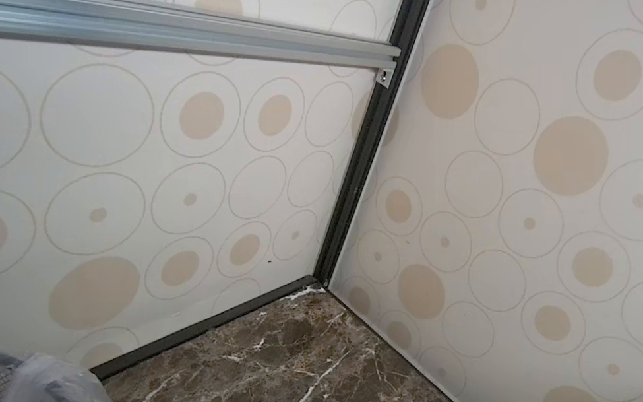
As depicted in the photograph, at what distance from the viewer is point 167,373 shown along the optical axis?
654mm

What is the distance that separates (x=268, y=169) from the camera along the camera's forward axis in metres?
0.717

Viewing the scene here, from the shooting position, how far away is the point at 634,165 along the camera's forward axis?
0.546 meters

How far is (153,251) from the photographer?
2.118ft

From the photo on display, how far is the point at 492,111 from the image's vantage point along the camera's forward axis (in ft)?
2.220

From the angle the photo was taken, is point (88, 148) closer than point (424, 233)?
Yes

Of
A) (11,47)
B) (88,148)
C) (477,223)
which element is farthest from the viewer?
(477,223)

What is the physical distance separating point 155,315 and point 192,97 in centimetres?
31.9

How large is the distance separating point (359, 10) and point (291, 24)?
0.401 feet

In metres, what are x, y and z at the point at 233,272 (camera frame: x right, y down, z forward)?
(-0.142, 0.118, 0.787)

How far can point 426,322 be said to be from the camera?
823 millimetres

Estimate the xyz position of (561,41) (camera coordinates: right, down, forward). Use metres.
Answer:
(0.334, -0.207, 0.596)

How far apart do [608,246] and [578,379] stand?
0.217 meters

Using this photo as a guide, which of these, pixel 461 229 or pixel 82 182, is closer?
pixel 82 182

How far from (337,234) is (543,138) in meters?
0.435

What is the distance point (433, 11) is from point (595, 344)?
556 millimetres

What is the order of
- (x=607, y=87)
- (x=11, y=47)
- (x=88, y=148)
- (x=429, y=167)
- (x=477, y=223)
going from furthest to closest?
1. (x=429, y=167)
2. (x=477, y=223)
3. (x=607, y=87)
4. (x=88, y=148)
5. (x=11, y=47)

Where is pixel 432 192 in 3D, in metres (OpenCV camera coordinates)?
(0.200, -0.014, 0.773)

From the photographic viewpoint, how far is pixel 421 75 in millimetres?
757

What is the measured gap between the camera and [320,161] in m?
0.796

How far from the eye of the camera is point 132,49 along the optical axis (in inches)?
19.73

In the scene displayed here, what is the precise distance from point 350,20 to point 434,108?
0.187 metres
